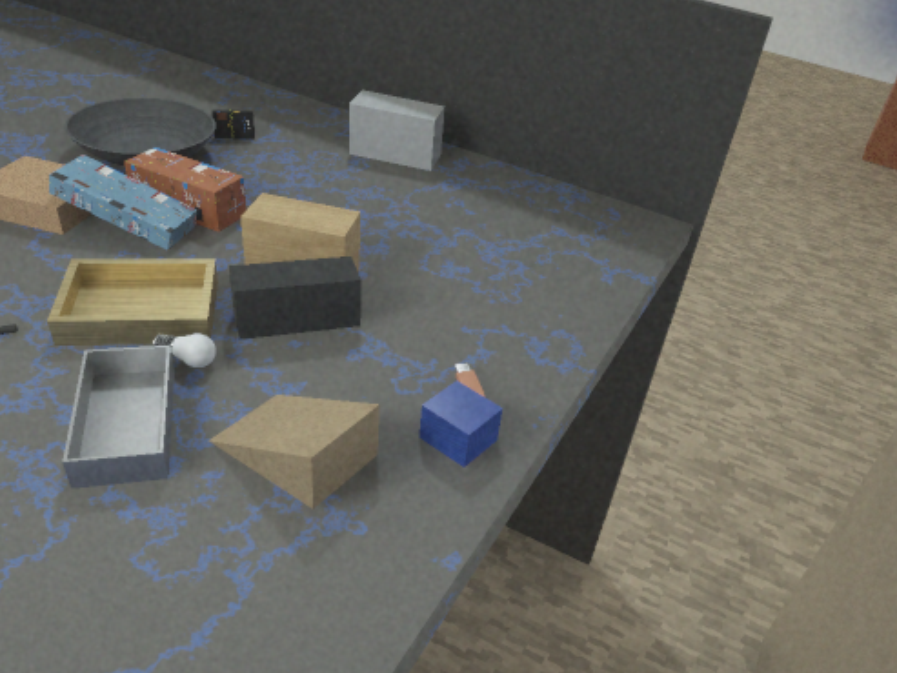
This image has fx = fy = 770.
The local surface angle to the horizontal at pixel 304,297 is 90 deg.
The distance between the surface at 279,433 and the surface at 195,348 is 5.1 in.
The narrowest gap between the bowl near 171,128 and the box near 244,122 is 0.3 in.
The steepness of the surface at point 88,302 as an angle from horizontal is 0 deg.
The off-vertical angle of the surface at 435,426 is 1 deg.
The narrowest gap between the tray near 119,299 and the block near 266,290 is 0.7 in.
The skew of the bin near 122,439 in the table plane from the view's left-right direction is 77 deg.
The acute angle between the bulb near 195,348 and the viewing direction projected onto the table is 82 deg.
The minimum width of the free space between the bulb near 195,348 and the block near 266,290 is 1.2 in.
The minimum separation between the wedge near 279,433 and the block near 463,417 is 1.5 in.
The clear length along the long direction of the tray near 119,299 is 4.4 in.
